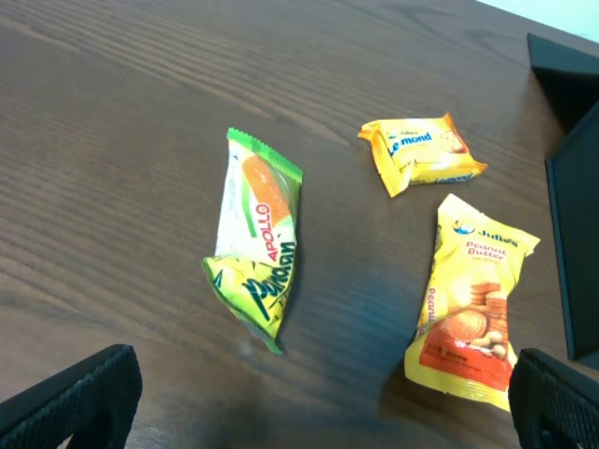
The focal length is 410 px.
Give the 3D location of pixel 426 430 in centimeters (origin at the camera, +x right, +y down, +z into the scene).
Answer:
(6.2, 10.1, 19.5)

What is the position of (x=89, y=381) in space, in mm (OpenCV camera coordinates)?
(-40, 30, 79)

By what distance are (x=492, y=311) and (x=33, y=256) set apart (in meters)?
0.24

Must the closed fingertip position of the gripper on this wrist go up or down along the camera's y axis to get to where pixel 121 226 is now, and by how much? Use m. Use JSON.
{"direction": "up", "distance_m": 0.033}

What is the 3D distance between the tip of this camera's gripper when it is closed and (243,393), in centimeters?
11.2

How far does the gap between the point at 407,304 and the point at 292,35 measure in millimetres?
279

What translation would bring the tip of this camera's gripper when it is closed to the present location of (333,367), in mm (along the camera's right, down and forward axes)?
(13, 39, 111)

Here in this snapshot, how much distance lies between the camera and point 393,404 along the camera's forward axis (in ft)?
0.66

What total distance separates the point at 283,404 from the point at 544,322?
0.17 metres

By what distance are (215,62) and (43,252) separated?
201mm

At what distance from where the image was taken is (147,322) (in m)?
0.21

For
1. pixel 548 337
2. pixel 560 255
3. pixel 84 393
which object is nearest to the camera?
pixel 84 393

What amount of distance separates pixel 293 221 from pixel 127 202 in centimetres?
10.2

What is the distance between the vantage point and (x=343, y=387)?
201 mm

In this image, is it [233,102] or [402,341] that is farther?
[233,102]

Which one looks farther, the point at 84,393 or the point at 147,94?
the point at 147,94

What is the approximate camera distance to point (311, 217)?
0.26 m

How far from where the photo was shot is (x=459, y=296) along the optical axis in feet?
0.70

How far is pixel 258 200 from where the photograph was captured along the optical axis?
222 millimetres

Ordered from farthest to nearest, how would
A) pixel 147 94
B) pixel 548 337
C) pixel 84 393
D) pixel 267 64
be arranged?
pixel 267 64 > pixel 147 94 > pixel 548 337 > pixel 84 393

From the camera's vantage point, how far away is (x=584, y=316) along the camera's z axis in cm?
22.0

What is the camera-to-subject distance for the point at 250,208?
0.22 metres

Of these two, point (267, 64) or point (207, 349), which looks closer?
point (207, 349)

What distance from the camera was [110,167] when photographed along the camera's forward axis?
25.9 centimetres

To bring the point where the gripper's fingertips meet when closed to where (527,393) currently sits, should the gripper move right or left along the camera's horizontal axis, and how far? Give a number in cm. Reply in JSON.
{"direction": "right", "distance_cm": 4.5}

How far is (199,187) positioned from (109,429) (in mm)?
187

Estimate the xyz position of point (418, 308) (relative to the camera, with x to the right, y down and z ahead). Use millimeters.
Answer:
(70, 49, 233)
